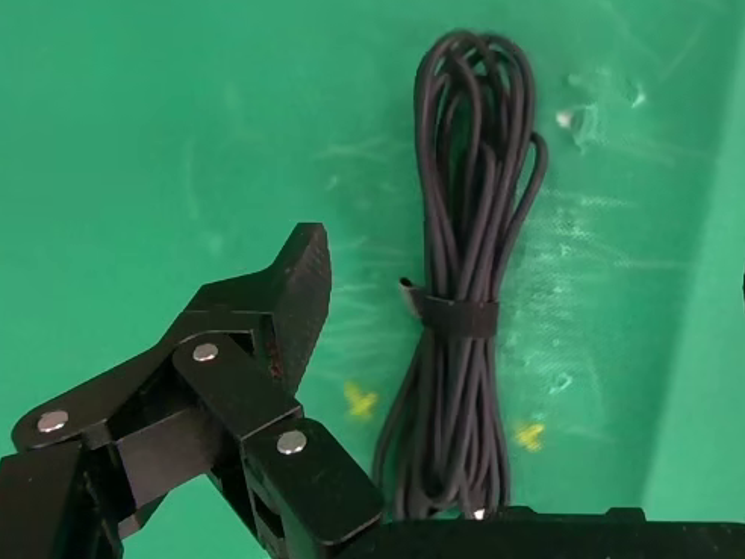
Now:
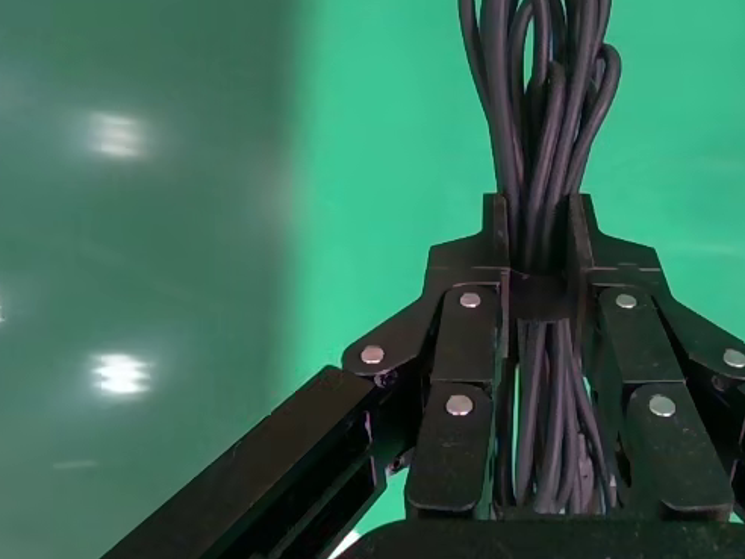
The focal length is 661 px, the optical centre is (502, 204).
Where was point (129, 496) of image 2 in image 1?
out of view
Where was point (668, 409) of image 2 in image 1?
on the gripper
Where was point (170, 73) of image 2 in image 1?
out of view
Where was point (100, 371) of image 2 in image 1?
out of view
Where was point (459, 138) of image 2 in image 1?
out of view
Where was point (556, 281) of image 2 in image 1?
moved
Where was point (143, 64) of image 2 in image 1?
out of view
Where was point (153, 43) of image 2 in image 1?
out of view
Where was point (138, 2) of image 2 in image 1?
out of view
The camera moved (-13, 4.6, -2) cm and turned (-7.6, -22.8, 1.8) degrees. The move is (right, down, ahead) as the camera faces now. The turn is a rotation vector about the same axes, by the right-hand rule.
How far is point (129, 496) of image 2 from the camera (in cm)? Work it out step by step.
Match in image 1: out of view, so can't triangulate
Estimated depth ≈ 52.4 cm
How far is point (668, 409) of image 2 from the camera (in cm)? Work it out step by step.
Match in image 1: it moves with the camera, so can't triangulate
Estimated depth ≈ 9.2 cm
